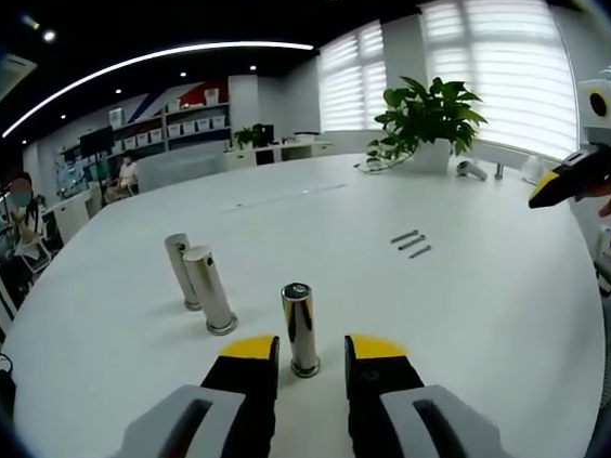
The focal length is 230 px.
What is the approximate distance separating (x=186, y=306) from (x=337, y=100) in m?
4.061

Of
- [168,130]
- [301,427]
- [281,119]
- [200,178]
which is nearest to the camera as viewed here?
[301,427]

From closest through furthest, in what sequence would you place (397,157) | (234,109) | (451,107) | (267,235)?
(267,235) < (451,107) < (397,157) < (234,109)

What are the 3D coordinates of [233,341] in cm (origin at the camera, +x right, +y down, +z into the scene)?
(-5.1, 8.0, 14.3)

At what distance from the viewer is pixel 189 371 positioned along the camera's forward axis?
115mm

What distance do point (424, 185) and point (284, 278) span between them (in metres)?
0.482

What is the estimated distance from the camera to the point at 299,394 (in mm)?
104

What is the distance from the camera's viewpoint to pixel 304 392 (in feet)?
0.346

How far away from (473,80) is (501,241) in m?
2.410

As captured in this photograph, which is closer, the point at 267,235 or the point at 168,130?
the point at 267,235

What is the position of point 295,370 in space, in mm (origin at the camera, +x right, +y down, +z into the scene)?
(-6, 85, 118)

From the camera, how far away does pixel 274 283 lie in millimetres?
206

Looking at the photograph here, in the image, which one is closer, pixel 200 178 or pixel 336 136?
pixel 200 178

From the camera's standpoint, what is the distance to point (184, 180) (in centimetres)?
92.2

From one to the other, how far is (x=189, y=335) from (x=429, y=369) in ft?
0.561

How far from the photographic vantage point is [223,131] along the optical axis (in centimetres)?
453.7

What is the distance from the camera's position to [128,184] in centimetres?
306.0

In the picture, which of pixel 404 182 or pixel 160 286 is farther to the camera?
pixel 404 182

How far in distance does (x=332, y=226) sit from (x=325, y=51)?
4462mm

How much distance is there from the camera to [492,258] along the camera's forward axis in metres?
0.206

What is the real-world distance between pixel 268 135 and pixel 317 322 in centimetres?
371.5

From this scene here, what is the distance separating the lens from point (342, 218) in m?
0.346

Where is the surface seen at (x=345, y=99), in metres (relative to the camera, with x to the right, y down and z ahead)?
(0.643, -2.148, 3.309)
